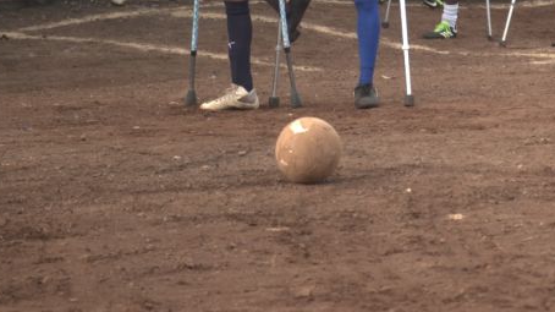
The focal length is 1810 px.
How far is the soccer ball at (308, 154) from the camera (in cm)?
754.3
